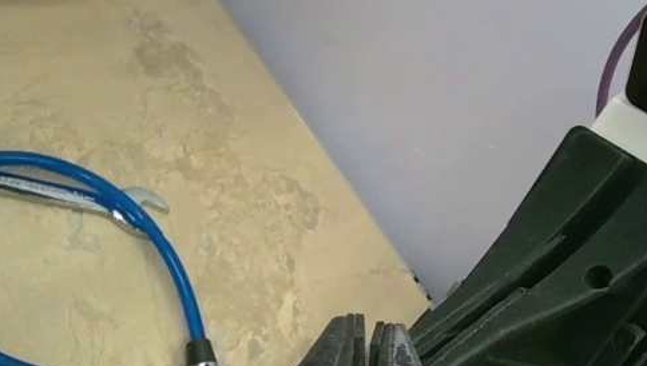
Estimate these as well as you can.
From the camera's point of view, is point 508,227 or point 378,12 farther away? point 378,12
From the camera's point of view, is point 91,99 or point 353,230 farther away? point 353,230
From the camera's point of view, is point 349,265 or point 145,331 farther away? point 349,265
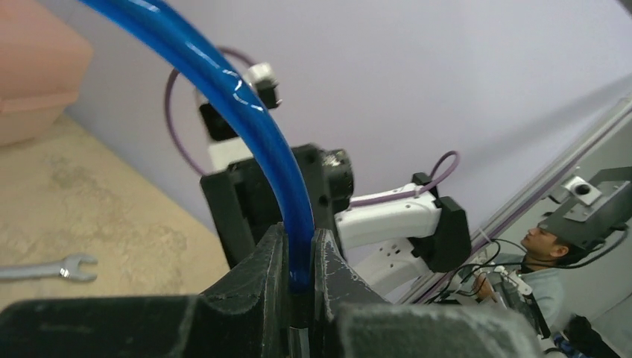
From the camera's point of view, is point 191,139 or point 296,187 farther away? point 191,139
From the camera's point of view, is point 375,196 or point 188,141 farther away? point 188,141
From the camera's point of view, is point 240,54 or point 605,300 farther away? point 605,300
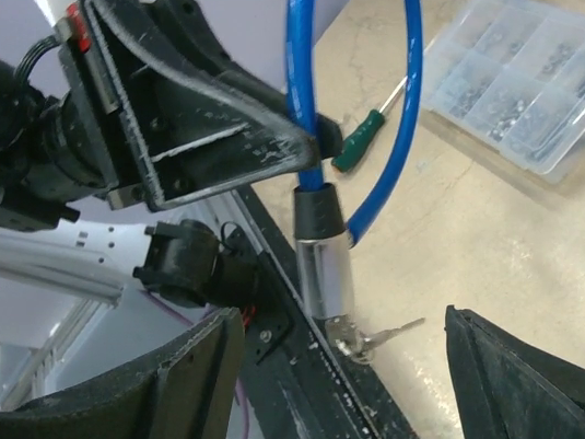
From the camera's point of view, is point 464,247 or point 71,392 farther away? point 464,247
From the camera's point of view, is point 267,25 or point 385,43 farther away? point 267,25
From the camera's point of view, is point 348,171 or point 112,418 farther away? point 348,171
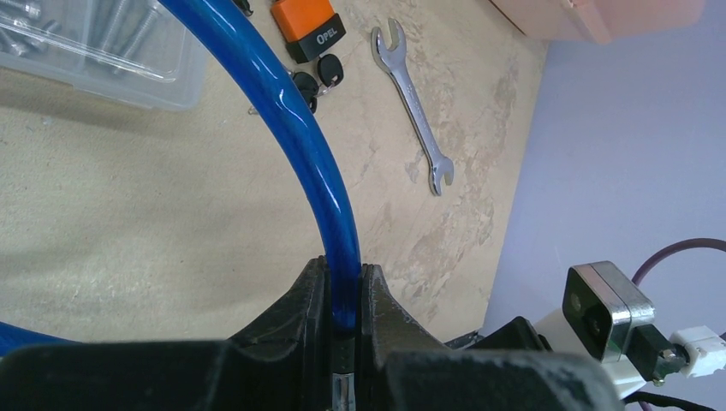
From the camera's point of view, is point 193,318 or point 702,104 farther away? point 702,104
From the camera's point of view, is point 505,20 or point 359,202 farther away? point 505,20
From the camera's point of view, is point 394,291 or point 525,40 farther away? point 525,40
